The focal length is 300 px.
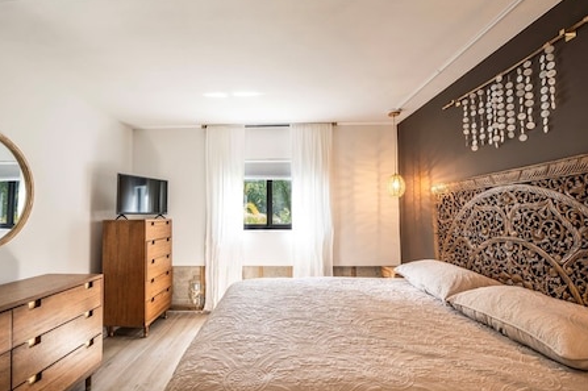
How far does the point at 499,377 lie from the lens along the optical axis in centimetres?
118

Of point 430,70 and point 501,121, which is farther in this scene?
point 430,70

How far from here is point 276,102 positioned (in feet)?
10.6

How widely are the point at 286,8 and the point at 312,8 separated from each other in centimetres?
16

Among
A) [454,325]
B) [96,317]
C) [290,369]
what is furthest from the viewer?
[96,317]

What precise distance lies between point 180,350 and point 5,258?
1673 millimetres

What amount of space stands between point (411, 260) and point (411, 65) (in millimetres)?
2244

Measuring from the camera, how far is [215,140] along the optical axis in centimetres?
395

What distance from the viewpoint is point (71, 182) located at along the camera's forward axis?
2719mm

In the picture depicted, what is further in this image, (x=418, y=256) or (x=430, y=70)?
(x=418, y=256)

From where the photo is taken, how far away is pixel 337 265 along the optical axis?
4.05 m

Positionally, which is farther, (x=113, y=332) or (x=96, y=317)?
(x=113, y=332)

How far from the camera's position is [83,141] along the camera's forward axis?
2.91 metres

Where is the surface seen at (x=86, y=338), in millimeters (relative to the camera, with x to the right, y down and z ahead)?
(-1560, 1070, 2050)

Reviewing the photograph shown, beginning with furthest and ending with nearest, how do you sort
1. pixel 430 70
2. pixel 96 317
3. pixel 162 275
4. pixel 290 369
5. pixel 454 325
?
pixel 162 275 → pixel 430 70 → pixel 96 317 → pixel 454 325 → pixel 290 369

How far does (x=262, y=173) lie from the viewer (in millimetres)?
4145

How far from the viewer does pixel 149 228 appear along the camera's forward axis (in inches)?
126

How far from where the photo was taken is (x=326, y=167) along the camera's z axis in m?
3.99

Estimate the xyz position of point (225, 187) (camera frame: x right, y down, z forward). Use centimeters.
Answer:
(-96, -10, 395)

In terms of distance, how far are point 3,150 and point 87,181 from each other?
1.06 metres

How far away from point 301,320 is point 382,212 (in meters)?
2.66

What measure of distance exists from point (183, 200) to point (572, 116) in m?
3.82

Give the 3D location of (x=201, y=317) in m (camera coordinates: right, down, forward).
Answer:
(-1.23, 1.60, 3.75)
